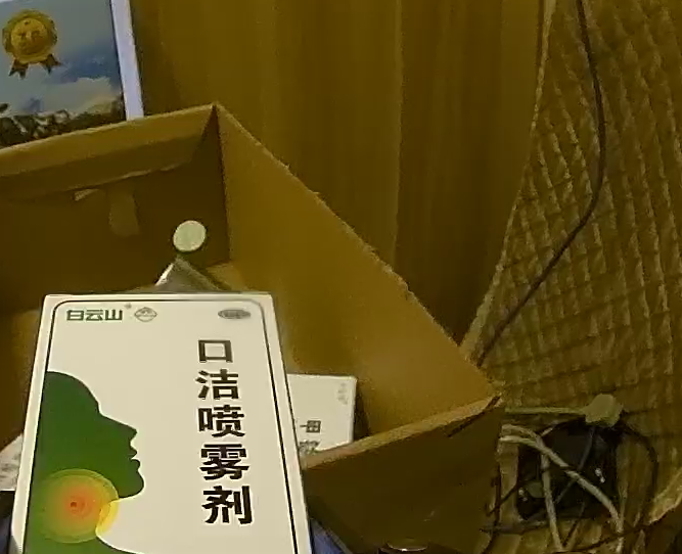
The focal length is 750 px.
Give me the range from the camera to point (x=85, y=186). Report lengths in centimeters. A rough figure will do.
50 cm.
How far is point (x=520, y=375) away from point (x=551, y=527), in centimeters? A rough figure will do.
22 cm.
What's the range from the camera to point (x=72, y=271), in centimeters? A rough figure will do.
52 cm.
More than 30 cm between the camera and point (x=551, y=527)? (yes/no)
Yes.
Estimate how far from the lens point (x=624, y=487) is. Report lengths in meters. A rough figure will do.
0.74 m.
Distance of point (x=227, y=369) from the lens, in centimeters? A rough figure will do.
15 cm.
